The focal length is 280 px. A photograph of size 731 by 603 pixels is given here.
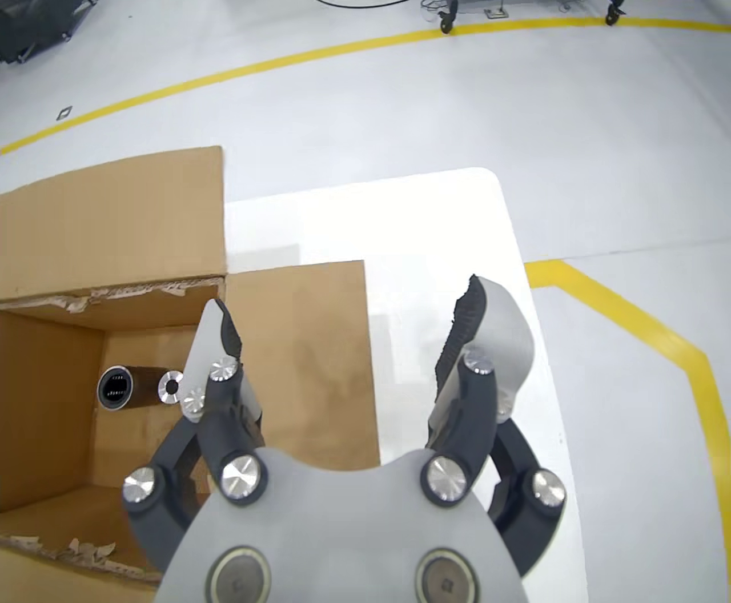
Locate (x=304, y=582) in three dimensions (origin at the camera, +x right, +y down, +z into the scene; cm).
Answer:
(-0.8, 4.8, 4.2)

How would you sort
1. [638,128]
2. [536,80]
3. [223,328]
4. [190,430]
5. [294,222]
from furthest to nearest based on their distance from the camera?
[536,80] → [638,128] → [294,222] → [223,328] → [190,430]

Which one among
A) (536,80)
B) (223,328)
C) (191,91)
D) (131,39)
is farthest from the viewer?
(131,39)

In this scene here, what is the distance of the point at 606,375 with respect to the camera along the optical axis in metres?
0.820

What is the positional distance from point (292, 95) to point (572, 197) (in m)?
1.433

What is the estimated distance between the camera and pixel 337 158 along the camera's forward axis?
1.246 meters

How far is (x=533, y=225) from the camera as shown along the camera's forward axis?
101.2 cm

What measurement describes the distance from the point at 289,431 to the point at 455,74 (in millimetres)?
1731

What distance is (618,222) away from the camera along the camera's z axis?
0.962 metres

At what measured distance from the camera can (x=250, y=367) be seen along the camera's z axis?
0.204m

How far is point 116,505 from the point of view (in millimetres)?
288

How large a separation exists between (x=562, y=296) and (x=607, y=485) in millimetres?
593

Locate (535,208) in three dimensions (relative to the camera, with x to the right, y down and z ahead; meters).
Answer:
(0.706, -0.329, 1.031)

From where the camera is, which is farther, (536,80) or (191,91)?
(191,91)

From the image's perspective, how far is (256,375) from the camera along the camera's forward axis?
202mm

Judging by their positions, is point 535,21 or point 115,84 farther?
point 115,84

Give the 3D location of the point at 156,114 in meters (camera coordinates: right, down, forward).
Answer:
(-1.191, -1.067, 1.555)

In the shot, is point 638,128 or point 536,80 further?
point 536,80

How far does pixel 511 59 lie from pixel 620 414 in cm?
165.8

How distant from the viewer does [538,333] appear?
1.094 feet

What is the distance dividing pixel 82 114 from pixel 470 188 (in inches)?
104.49

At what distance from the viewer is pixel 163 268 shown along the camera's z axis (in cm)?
23.4

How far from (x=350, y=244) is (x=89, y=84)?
9.376 ft
